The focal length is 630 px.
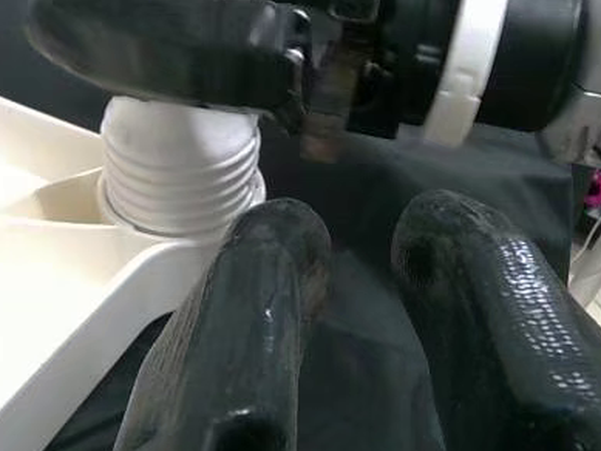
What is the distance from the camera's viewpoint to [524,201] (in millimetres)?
265

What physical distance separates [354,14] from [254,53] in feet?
0.108

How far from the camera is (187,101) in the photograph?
12.7cm

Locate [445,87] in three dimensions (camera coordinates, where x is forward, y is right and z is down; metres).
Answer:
(0.142, 0.033, -0.032)

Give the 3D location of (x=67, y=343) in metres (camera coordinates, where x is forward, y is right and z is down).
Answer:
(0.153, -0.056, 0.028)

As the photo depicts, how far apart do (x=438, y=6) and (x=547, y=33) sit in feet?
0.090

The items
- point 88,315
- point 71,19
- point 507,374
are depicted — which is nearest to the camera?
point 507,374

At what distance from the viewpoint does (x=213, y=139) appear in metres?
0.164

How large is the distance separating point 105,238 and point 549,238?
171 mm

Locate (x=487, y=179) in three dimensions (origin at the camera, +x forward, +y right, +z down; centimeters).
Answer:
(27.2, 8.1, -2.0)

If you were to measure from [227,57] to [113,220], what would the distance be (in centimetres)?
8.2

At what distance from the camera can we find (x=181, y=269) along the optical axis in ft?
0.612

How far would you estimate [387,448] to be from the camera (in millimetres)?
181

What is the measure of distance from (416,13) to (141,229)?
9.7 cm

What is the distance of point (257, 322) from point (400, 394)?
0.454 feet

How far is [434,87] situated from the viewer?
14.5 centimetres

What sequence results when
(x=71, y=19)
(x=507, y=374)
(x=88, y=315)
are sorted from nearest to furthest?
(x=507, y=374), (x=71, y=19), (x=88, y=315)

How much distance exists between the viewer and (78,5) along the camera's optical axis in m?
0.116

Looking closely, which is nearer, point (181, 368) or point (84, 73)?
point (181, 368)

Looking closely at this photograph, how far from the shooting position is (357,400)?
19.0cm

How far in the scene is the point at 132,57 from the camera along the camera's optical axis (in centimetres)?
11.9

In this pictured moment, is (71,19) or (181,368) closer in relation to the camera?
(181,368)

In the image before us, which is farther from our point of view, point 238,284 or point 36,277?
point 36,277
